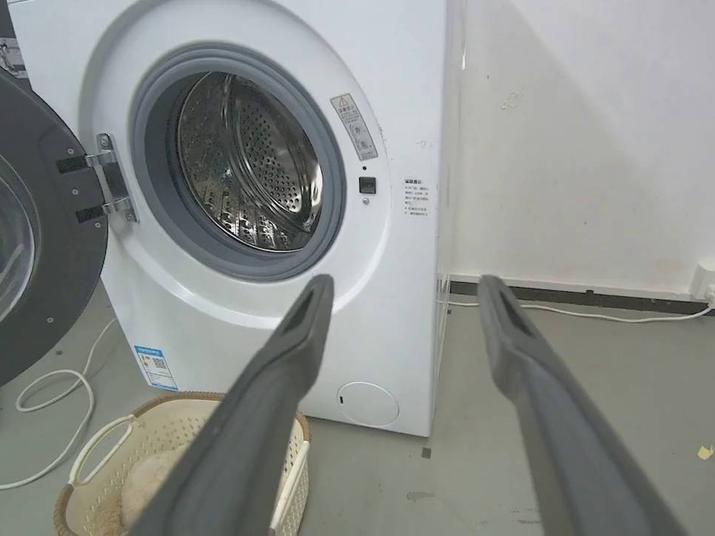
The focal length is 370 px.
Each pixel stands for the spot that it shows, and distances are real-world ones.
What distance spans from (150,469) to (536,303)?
0.95 metres

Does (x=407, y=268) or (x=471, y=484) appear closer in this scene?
(x=407, y=268)

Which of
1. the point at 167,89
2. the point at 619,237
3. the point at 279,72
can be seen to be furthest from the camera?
the point at 619,237

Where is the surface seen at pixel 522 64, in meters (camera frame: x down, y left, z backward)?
(-0.454, -0.365, -0.769)

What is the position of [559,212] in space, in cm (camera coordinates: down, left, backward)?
(-14.3, -51.7, -88.8)

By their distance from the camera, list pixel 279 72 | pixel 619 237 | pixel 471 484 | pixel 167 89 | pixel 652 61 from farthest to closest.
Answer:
pixel 619 237, pixel 652 61, pixel 471 484, pixel 167 89, pixel 279 72

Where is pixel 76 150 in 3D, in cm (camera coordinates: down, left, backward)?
(-16.5, 39.2, -53.6)

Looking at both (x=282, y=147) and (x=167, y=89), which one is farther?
(x=282, y=147)

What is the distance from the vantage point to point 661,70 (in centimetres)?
69.2

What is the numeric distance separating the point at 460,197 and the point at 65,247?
803 millimetres

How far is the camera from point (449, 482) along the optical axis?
59.7cm

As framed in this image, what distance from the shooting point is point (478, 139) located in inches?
34.25

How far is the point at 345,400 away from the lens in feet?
2.14

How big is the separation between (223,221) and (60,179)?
0.23 m

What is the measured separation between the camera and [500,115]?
2.717 feet

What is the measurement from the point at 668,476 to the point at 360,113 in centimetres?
75.4

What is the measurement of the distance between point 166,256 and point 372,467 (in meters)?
0.50

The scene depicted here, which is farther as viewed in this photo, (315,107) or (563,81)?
(563,81)

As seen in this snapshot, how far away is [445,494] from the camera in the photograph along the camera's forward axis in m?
0.58

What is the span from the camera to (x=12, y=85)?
46.3 centimetres

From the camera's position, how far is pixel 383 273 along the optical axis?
19.95 inches

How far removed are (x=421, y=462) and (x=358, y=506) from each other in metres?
0.13

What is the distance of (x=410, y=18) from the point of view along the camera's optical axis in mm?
361
